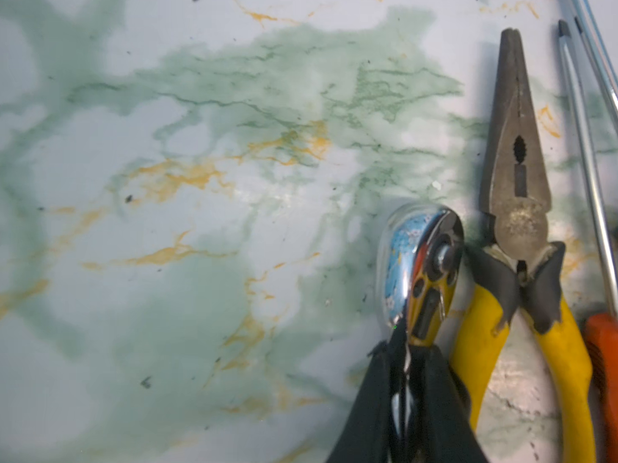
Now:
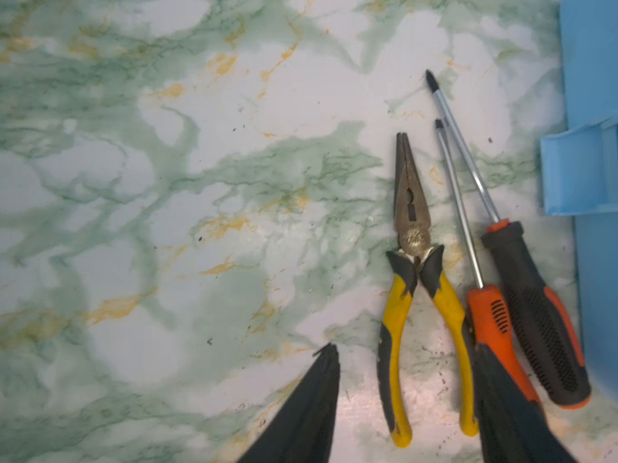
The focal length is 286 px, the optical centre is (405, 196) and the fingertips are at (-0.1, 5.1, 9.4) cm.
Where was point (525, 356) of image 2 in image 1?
out of view
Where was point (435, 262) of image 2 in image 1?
[552, 274]
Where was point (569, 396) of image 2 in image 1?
out of view
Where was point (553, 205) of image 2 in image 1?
out of view
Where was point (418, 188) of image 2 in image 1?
[534, 137]
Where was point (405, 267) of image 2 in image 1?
[502, 279]
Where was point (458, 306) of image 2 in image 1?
[584, 352]
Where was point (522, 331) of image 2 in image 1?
out of view
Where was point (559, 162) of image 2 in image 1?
out of view
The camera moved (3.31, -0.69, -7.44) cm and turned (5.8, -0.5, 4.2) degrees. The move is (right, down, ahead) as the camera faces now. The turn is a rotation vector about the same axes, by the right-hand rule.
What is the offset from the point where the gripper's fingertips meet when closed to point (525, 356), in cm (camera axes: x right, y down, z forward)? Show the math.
In image 1: out of view, so can't triangulate
Depth by eye ≈ 15.8 cm
Right of the camera ≈ 6.6 cm
Down from the camera ≈ 8.3 cm
From the fingertips = (right, down, depth) - fingertips = (6.6, 8.3, 15.8) - (-0.1, 5.1, 9.4) = (6.7, 3.2, 6.4) cm
Is that point where the fingertips would close? no
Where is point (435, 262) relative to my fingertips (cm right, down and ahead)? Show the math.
In image 1: (552, 274)
Lens distortion: small
Without the rotation = (552, 274) rotated by (-5.8, 0.5, -4.2) degrees = (567, 295)
Shift in x = 567 - 435 = 132 px
Pixels from centre = 567 - 405 = 162 px
Depth = (focal length · move right - pixels from centre · move ahead) / shift = (286 · 3.31 - 162 · (-7.44)) / 132 = (946.66 - (-1205.28)) / 132 = 2151.94 / 132 = 16.3 cm
Right of the camera ≈ 1.7 cm
Down from the camera ≈ 3.6 cm
From the fingertips = (right, down, depth) - fingertips = (1.7, 3.6, 16.3) - (-0.1, 5.1, 9.4) = (1.8, -1.5, 6.9) cm
Is that point where the fingertips would close? no
